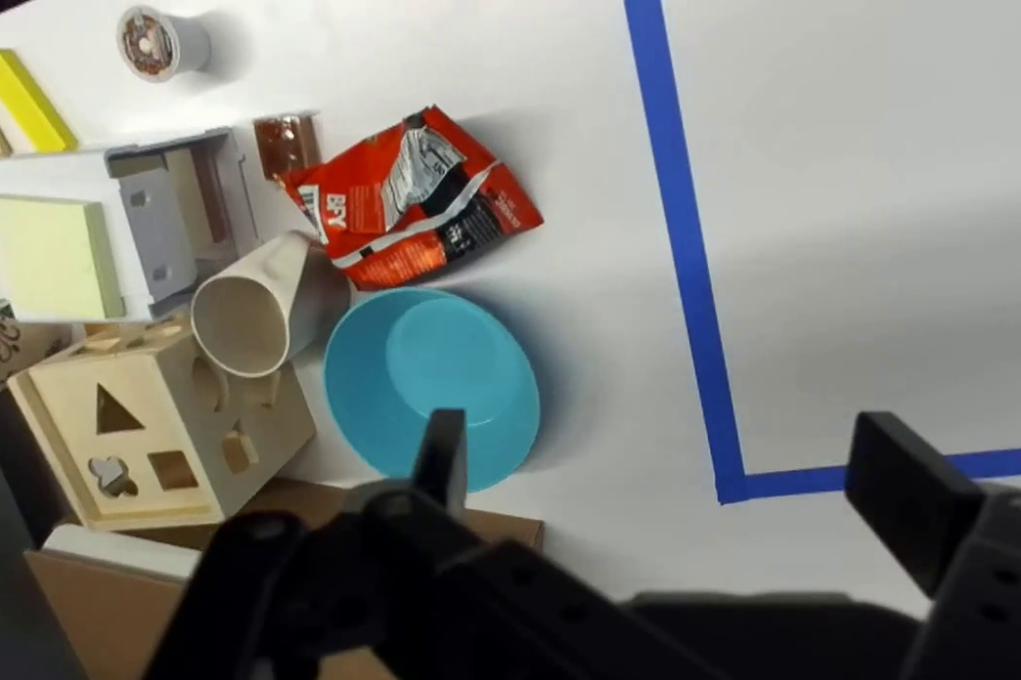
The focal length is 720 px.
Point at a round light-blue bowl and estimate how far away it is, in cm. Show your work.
Position in the image: (431, 375)
Edge pixels: (323, 367), (541, 406)
Apparent span = √((541 − 323)² + (406 − 367)²) = 221 px
Actual span ≈ 17.7 cm
Depth = focal length × actual span ÷ apparent span = 720 × 17.7 ÷ 221 = 57.7 cm
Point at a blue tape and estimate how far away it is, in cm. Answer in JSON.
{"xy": [690, 265], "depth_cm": 53.1}
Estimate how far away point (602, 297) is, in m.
0.558
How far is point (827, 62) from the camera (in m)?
0.457
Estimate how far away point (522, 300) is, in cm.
57.4
